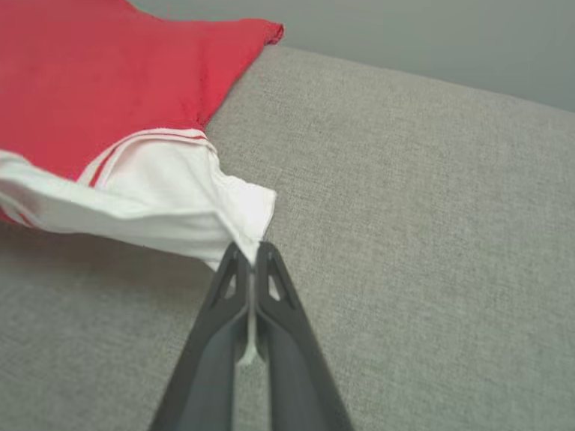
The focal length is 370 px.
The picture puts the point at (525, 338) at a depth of 0.188 m.
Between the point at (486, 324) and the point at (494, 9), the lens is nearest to the point at (486, 324).
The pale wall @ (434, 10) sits 0.444 m from the camera.
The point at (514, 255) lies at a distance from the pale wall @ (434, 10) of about 0.346 m.
